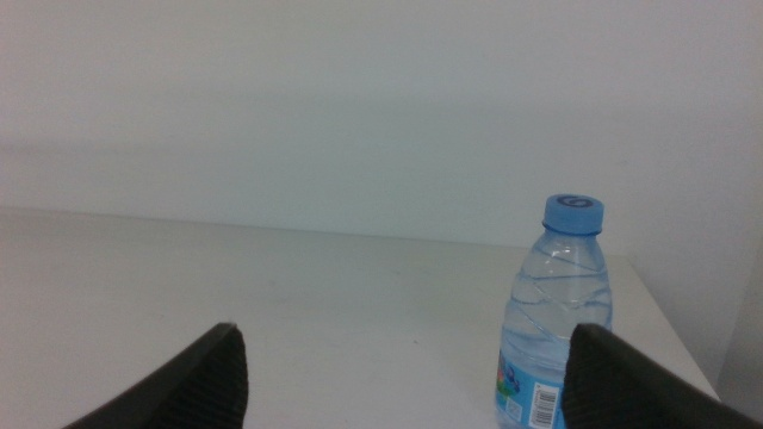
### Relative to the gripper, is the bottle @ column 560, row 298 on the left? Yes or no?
No.

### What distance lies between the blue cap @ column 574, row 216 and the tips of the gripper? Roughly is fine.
Around 21 cm.

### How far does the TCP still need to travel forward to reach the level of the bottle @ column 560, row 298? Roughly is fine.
Around 17 cm.

